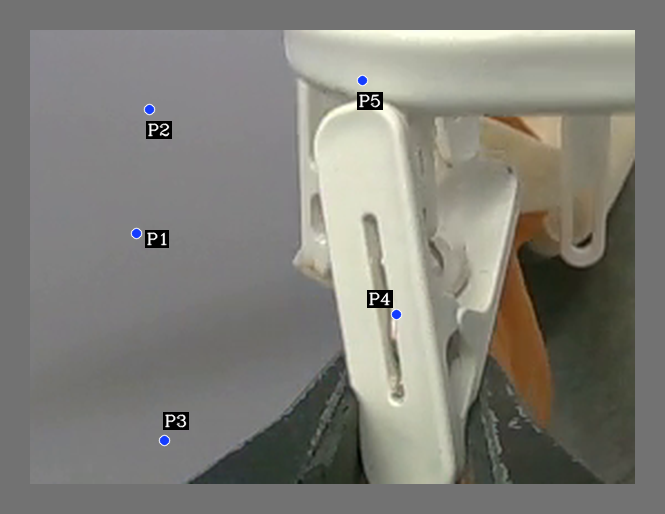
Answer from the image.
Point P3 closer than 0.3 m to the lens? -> no
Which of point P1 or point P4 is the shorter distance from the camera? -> point P4
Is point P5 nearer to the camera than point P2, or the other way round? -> point P5
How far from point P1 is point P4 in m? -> roughly 0.387 m
